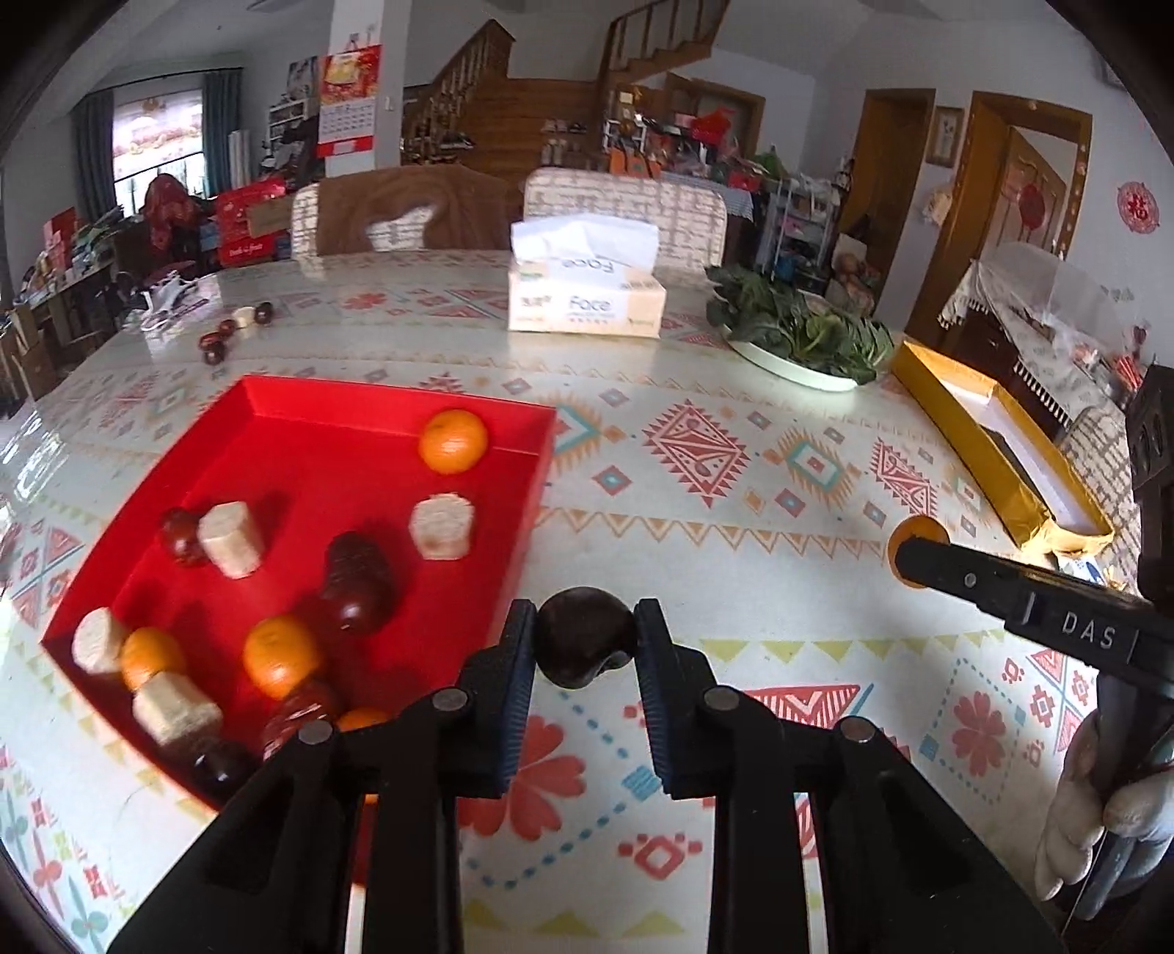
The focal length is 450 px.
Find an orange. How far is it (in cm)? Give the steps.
Position in the image: (453, 439)
Edge pixels: (430, 470), (475, 414)
Span in pixels = sqrt((475 - 430)**2 + (470 - 414)**2) = 72 px
Actual span ~ 3.8 cm
Depth = focal length * actual span / span in pixels = 450 * 3.8 / 72 = 23.8 cm
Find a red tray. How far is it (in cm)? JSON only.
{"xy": [294, 401], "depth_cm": 25.5}
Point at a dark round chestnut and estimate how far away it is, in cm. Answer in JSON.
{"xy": [585, 637], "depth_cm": 10.9}
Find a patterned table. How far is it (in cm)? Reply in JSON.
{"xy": [734, 514], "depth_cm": 25.2}
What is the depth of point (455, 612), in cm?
18.6
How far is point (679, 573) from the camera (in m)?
0.22
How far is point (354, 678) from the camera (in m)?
0.16
